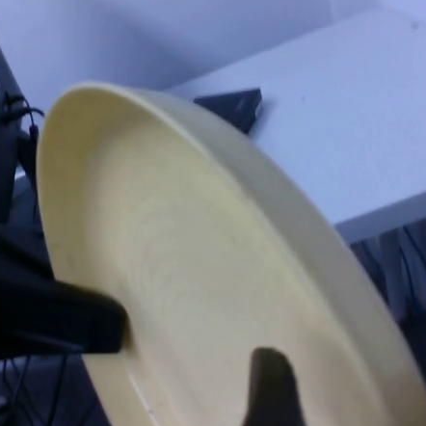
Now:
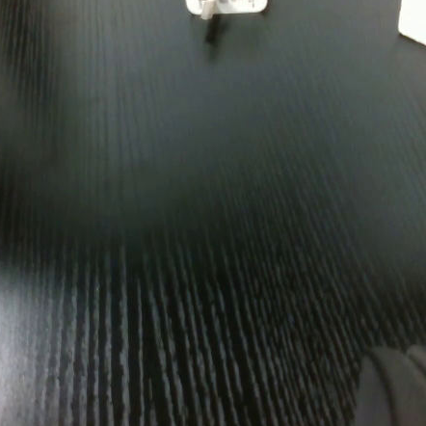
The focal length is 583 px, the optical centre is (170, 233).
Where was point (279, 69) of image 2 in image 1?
out of view
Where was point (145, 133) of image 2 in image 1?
out of view
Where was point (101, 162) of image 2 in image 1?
out of view
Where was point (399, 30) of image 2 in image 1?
out of view
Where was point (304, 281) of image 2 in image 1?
out of view
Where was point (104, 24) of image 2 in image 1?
out of view
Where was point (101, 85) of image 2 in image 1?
out of view
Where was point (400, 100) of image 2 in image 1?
out of view
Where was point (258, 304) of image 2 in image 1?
out of view
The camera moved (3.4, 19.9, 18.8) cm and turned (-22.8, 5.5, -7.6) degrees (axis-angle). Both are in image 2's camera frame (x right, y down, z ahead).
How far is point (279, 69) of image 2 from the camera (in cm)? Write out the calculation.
Match in image 1: out of view, so can't triangulate
Estimated depth ≈ 31.1 cm
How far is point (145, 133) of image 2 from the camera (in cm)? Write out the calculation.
Match in image 1: out of view, so can't triangulate
Estimated depth ≈ 29.8 cm
